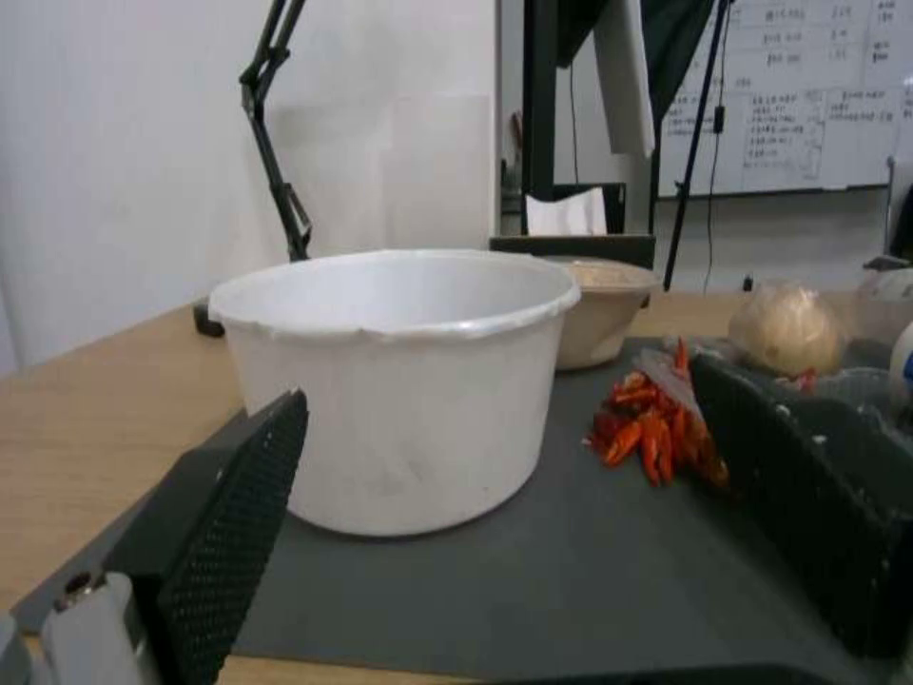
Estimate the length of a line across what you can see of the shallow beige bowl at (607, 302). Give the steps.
Real size ≈ 10.3 cm
Edges: (607, 260), (607, 361)
Size in the image = 361 - 260 = 101 px
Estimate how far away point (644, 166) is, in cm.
238.7
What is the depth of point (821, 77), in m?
2.076
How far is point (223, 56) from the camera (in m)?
0.732
